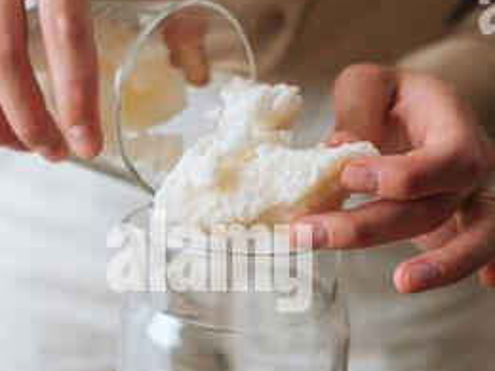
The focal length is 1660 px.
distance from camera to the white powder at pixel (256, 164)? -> The camera is 60.8 cm from the white powder at pixel (256, 164).
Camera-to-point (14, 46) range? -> It's roughly 64.0 cm from the lens.
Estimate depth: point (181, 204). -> Approximately 60.9 cm.
